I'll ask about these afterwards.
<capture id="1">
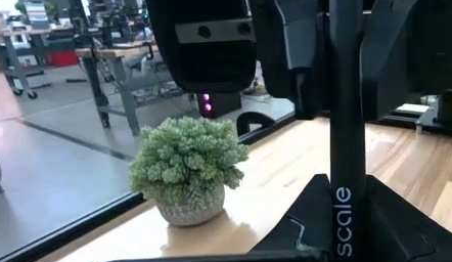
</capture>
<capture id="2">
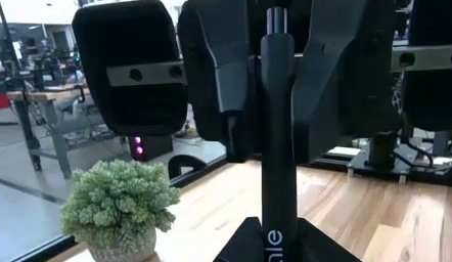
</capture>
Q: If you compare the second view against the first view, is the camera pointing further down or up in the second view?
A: up
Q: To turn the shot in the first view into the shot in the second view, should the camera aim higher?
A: yes
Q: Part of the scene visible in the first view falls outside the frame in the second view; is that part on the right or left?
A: left
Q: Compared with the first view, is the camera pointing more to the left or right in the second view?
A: right
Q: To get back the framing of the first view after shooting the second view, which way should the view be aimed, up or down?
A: down
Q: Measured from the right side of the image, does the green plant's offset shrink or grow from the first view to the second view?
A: grow
